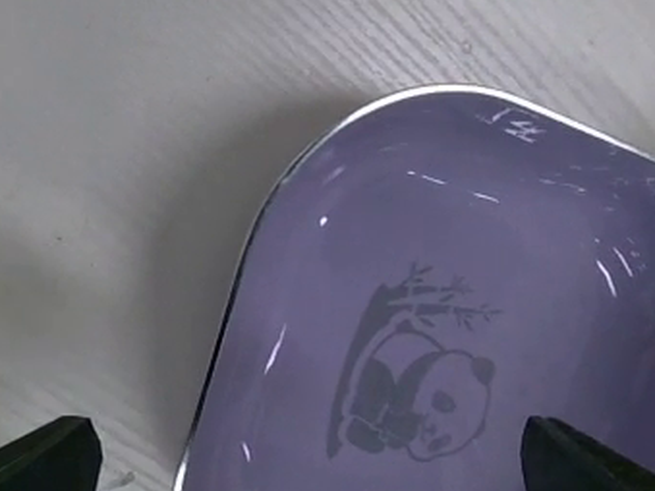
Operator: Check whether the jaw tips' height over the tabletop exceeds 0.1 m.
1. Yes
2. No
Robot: 2.
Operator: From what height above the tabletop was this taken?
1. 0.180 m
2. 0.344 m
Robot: 1.
